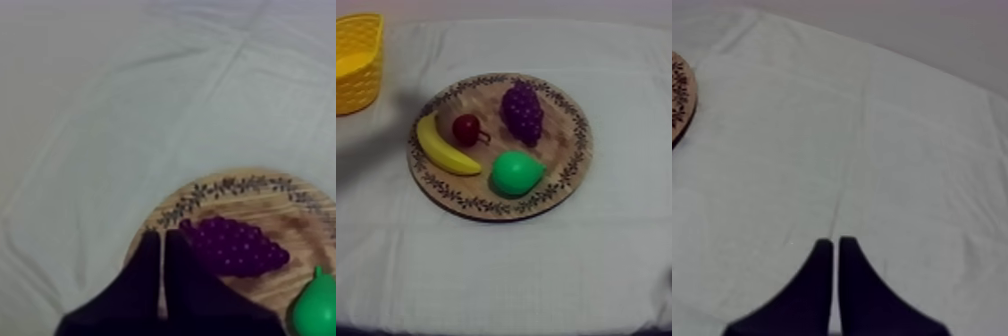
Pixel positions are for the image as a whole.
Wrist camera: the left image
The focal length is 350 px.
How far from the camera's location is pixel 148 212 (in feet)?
1.562

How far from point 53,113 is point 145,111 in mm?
157

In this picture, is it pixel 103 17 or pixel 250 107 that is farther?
pixel 103 17

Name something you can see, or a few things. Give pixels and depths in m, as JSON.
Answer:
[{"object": "grapes", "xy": [237, 248], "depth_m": 0.384}]

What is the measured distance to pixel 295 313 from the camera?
350mm

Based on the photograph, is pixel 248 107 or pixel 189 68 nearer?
pixel 248 107

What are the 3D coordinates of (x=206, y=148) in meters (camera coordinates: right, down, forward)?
(0.055, -0.028, 0.489)

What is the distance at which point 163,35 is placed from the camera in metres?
0.584

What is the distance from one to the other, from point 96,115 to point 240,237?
0.308m

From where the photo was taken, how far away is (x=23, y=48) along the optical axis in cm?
45.3

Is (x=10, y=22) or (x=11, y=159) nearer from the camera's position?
(x=10, y=22)

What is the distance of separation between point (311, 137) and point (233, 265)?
211mm

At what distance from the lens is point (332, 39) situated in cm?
50.6

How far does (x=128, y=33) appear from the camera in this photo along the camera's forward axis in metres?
0.598

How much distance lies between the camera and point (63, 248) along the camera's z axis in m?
0.485

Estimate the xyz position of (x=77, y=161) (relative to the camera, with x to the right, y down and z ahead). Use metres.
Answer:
(-0.142, -0.009, 0.530)

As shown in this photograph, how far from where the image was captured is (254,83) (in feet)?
1.669

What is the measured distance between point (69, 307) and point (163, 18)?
517mm
